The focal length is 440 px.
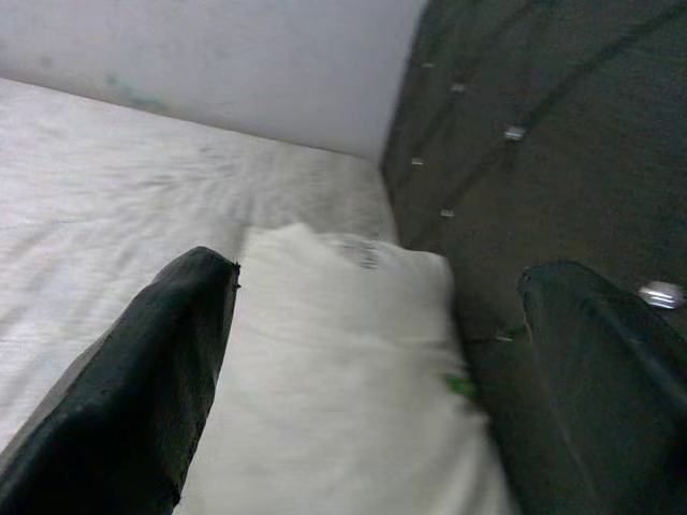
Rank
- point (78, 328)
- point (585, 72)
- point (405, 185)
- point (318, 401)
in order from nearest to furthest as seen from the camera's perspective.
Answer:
point (318, 401), point (585, 72), point (78, 328), point (405, 185)

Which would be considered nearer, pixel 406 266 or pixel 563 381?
pixel 563 381

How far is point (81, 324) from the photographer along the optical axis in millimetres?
588

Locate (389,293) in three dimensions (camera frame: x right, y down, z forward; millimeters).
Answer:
(56, 49, 530)

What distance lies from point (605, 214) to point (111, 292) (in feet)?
2.091

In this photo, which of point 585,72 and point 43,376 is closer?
point 585,72

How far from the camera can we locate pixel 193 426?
8.0 centimetres

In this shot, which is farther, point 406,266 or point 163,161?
point 163,161

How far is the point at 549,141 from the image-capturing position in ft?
1.492

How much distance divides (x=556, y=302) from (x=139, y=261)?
740 millimetres

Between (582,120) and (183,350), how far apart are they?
1.457 feet

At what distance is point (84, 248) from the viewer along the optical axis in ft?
2.350

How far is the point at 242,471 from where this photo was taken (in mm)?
328

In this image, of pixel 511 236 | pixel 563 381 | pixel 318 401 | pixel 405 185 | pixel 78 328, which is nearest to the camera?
pixel 563 381

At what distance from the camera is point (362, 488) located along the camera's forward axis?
319 millimetres

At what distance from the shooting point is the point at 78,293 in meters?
0.633

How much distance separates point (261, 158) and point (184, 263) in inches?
44.95

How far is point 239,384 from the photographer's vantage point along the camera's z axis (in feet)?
1.308

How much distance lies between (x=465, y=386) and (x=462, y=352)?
0.349 feet

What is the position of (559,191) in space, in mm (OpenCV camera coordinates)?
(208, -59, 419)

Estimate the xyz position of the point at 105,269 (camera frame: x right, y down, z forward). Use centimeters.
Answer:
(-37.2, 2.7, 68.7)

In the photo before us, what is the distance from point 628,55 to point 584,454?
1.353ft

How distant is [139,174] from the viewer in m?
0.963
